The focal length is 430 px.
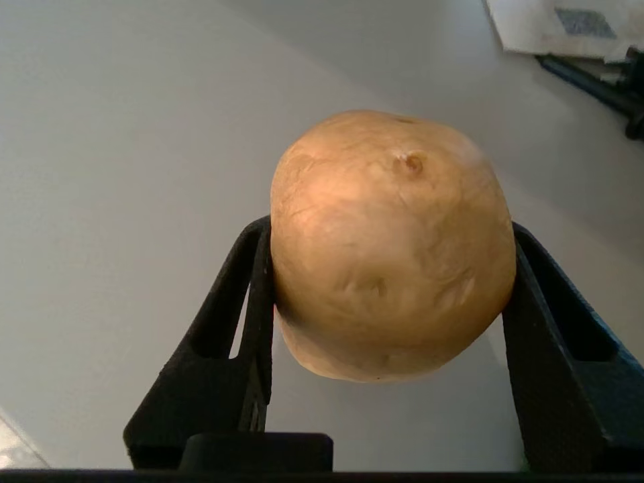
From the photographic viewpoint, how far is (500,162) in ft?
0.824

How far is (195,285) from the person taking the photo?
19.1cm

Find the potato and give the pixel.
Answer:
(392, 245)

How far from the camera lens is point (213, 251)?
19.8 cm

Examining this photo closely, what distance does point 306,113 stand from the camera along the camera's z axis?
0.818 ft

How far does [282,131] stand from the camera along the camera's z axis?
0.786 ft

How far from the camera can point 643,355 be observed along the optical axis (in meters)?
0.201

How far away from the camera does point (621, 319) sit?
20.9cm

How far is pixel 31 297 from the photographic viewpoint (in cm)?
18.8
